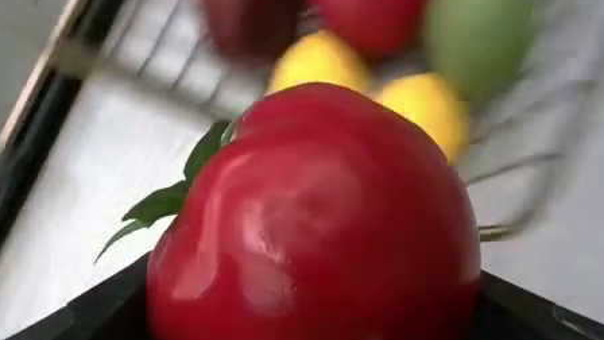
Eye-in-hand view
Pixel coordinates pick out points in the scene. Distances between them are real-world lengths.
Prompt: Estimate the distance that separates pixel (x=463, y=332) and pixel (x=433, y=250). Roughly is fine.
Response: 2cm.

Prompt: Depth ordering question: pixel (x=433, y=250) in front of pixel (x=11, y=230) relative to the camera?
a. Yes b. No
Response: a

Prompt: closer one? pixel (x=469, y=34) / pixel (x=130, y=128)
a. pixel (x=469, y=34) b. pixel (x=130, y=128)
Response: a

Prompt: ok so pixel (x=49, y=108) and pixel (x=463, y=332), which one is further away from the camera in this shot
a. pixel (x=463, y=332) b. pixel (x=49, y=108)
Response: b

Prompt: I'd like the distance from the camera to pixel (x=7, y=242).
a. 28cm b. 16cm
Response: a

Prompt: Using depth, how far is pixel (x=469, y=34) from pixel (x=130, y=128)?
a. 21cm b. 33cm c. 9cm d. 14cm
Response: a

